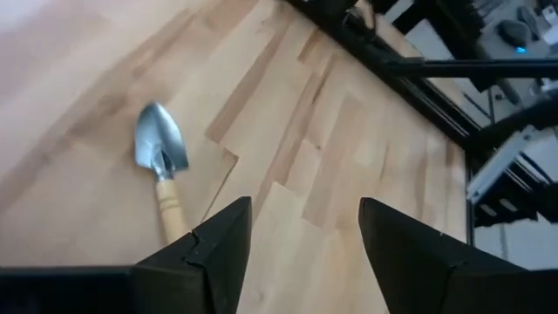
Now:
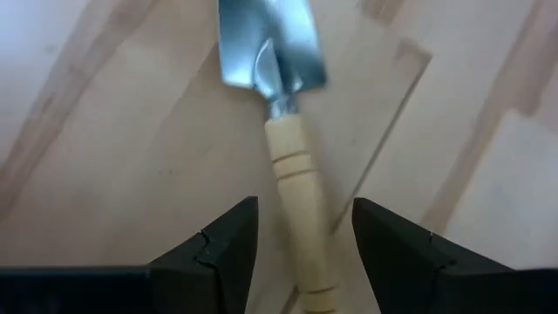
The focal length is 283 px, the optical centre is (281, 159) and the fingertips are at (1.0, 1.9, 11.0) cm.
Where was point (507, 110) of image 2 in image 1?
[273, 182]
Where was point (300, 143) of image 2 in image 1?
[173, 193]
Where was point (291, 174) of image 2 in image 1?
[169, 206]
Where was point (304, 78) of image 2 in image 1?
[177, 165]
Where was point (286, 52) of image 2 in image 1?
[170, 152]
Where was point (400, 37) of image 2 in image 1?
[223, 148]
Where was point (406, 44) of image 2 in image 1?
[226, 151]
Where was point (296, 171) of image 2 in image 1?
[171, 205]
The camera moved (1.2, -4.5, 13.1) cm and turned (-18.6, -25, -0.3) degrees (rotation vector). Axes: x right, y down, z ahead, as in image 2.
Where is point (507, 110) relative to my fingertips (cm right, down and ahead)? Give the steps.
In image 1: (273, 182)
Lens distortion: small
Without the rotation = (273, 182) rotated by (18.6, 25, 0.3) degrees = (406, 85)
Disparity in x = 406 − 507 = -101 px
Pixels from centre = 406 − 281 = 125 px
Depth = (focal length × move right − pixels from centre × move ahead) ÷ disparity = (283 × 1.2 − 125 × 13.1) ÷ (-101) = (339.6 − 1637.5) ÷ (-101) = -1297.9 ÷ (-101) = 12.9 cm
Right of the camera ≈ 10.5 cm
Down from the camera ≈ -2.3 cm
From the fingertips = (right, down, depth) − fingertips = (10.5, -2.3, 12.9) − (1.0, 1.9, 11.0) = (9.5, -4.2, 1.9) cm
Between the fingers? no
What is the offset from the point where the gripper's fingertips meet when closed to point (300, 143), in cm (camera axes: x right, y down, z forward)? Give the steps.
In image 1: (173, 193)
Lens distortion: small
Without the rotation = (173, 193) rotated by (18.6, 25, 0.3) degrees = (302, 99)
Disparity in y = 99 − 143 = -44 px
Pixels from centre = 99 − 159 = -60 px
Depth = (focal length × move down − pixels from centre × move ahead) ÷ disparity = (283 × (-4.5) − (-60) × 13.1) ÷ (-44) = (-1273.5 − (-786)) ÷ (-44) = -487.5 ÷ (-44) = 11.1 cm
Right of the camera = (x − centre x) × depth ÷ focal length = (300 − 281) × 11.1 ÷ 283 = 0.7 cm
Down from the camera = (y − centre y) × depth ÷ focal length = (143 − 159) × 11.1 ÷ 283 = -0.6 cm
From the fingertips = (right, down, depth) − fingertips = (0.7, -0.6, 11.1) − (1.0, 1.9, 11.0) = (-0.3, -2.5, 0.1) cm
Between the fingers? no
